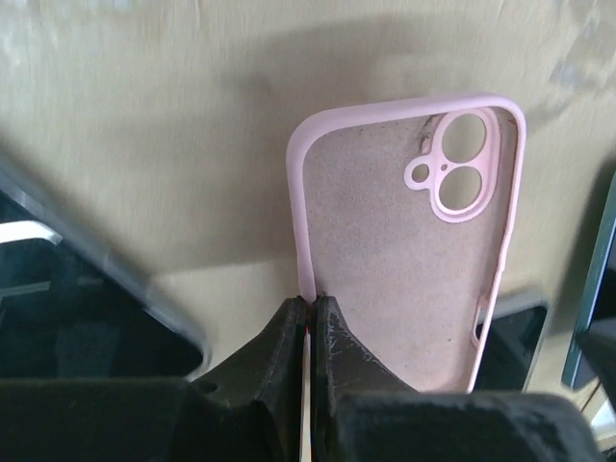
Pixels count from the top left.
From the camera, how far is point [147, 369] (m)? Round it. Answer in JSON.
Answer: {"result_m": 0.16}
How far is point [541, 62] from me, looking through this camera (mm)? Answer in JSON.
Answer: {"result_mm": 166}
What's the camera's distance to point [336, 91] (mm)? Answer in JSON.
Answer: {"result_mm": 142}
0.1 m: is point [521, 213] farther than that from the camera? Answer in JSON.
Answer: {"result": true}
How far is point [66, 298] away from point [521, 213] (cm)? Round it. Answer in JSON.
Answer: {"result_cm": 20}
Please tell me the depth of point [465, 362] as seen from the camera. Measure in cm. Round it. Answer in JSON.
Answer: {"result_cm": 19}
